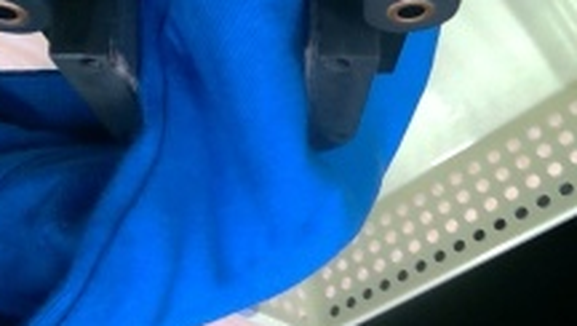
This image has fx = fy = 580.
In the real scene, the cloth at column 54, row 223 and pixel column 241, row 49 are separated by 4 centimetres, point to point.
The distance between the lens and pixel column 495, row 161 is 39 centimetres.
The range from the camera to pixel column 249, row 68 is 8 centimetres.
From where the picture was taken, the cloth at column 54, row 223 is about 9 centimetres away.
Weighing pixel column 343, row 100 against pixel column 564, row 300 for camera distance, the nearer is pixel column 343, row 100.
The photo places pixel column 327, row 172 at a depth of 10 centimetres.
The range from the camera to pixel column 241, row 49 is 8 centimetres.
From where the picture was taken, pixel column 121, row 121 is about 9 centimetres away.
